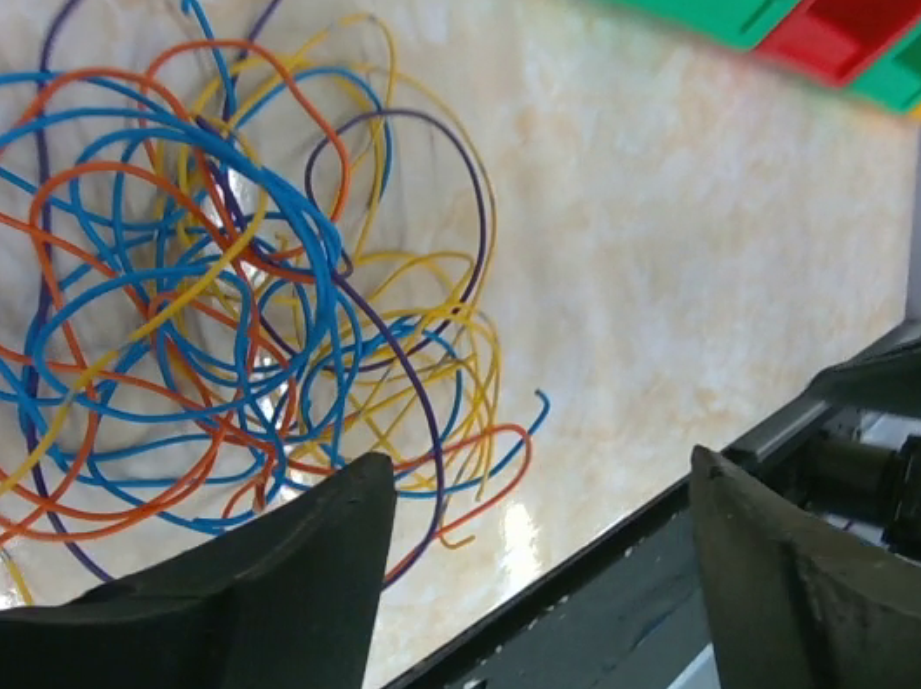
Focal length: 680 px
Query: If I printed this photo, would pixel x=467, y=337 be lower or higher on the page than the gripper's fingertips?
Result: Higher
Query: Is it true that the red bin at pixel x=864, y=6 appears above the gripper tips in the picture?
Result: Yes
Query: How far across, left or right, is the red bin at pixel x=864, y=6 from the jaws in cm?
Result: 18.9cm right
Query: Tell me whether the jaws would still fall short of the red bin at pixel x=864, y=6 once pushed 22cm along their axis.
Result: Yes
